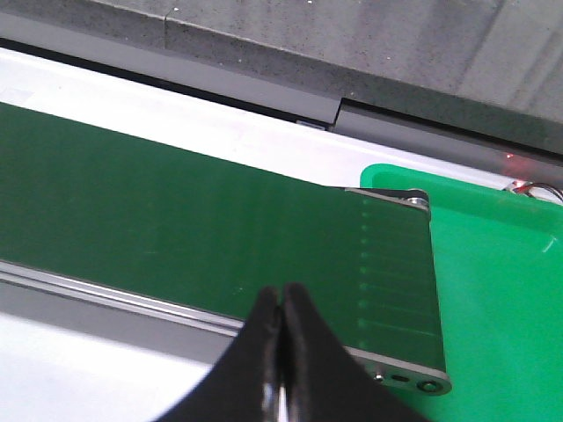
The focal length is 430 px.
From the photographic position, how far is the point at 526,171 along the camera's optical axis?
0.554 meters

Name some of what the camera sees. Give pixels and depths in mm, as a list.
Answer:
- green bin (492, 282): 425 mm

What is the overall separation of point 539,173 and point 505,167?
4.2cm

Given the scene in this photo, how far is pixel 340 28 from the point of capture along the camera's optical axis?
55.7 cm

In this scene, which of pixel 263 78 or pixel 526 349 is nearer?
pixel 526 349

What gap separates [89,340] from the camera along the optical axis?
12.35 inches

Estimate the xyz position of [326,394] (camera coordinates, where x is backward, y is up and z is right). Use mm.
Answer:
(-66, -29, 7)

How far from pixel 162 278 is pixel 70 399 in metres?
0.097

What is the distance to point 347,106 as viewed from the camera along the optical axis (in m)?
0.538

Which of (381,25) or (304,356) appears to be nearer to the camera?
(304,356)

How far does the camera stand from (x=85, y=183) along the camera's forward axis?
1.084 feet

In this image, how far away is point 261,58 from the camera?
498mm

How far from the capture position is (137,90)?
53.7 centimetres

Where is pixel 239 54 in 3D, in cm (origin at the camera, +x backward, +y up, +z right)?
(-49.9, 16.8, -4.5)

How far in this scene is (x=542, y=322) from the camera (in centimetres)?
40.2

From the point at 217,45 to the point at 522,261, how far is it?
0.405 meters

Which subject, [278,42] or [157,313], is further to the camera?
[278,42]

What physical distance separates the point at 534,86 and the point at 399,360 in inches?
17.24
